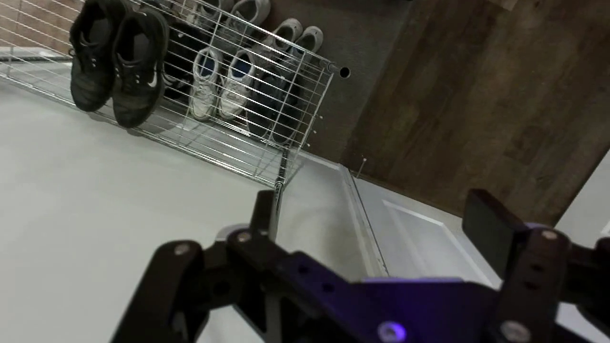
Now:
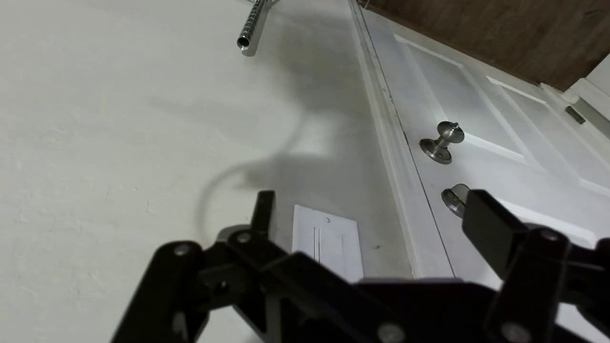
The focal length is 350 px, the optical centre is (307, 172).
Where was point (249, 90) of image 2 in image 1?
hidden
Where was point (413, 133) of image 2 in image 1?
hidden
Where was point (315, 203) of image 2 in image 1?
out of view
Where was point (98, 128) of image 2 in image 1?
hidden
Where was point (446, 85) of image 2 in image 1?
[431, 246]
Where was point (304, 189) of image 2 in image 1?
out of view
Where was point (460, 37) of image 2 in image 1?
[439, 197]
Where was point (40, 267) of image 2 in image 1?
out of view
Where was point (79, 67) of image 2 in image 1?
hidden
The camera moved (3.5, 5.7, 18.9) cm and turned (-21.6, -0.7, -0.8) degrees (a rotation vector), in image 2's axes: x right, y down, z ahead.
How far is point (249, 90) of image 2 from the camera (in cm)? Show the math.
Same point in image 1: hidden, so can't triangulate
Estimated depth ≈ 56.5 cm
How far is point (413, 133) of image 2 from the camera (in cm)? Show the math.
Same point in image 1: hidden, so can't triangulate
Estimated depth ≈ 70.0 cm
